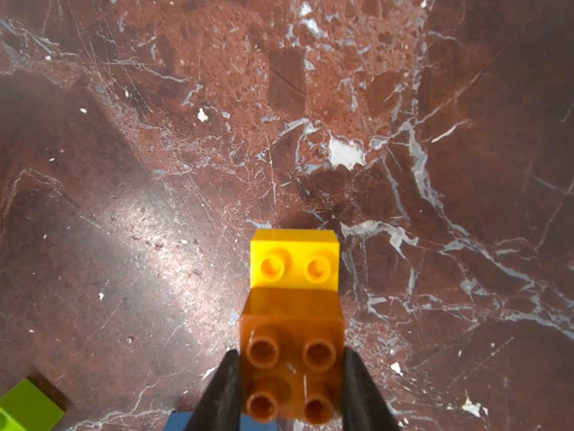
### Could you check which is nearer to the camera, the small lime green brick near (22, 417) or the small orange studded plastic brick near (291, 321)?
The closer one is the small orange studded plastic brick.

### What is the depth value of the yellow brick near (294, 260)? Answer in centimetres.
It's about 10.4 cm away.

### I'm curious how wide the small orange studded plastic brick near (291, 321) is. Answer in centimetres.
Around 2.9 cm, I'd say.

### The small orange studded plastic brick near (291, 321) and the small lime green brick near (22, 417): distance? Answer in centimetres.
Looks like 18.8 cm.

